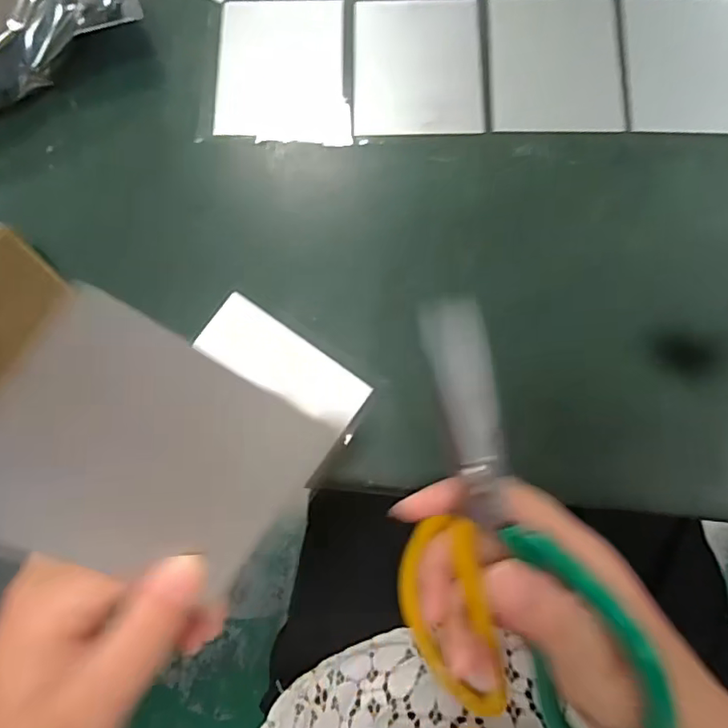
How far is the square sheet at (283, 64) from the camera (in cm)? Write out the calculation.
Endpoints: (283, 0), (283, 143)
Real size ~ 9.3 cm
Apparent size = 143 - 0 = 143 px
Focal length ~ 520 px
Distance = focal length * real size / apparent size = 520 * 9.3 / 143 = 33.8 cm
